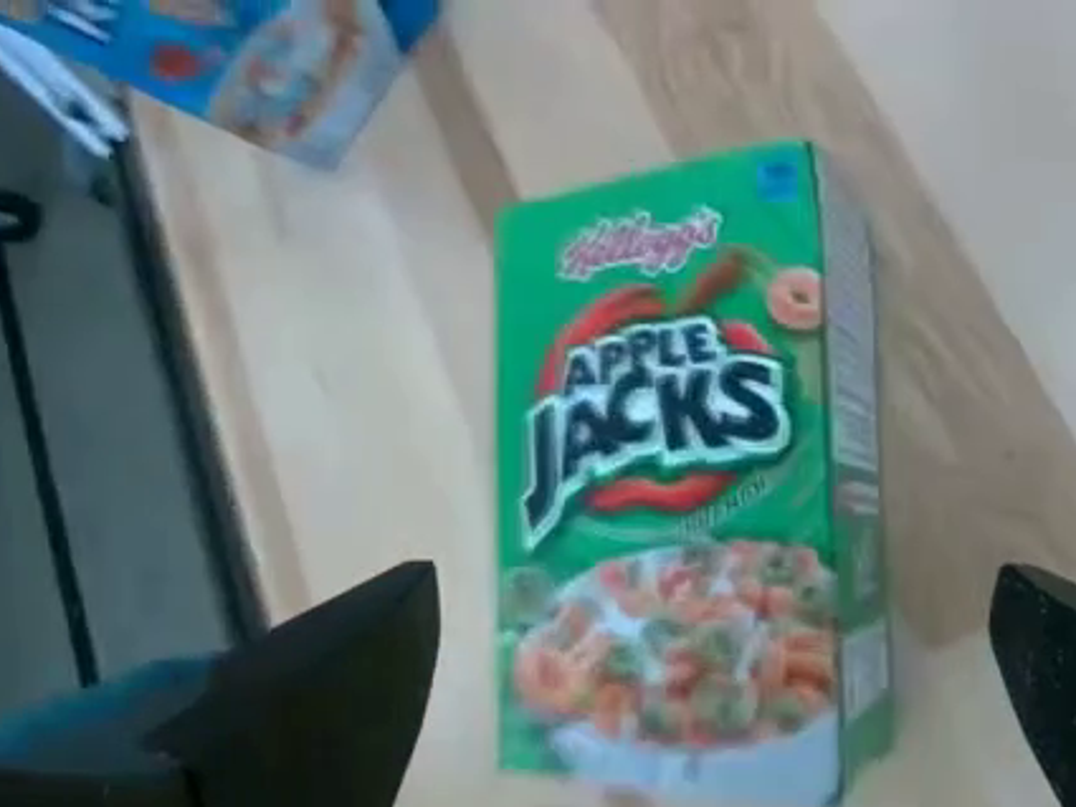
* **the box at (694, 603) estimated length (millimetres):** 118
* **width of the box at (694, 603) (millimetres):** 78
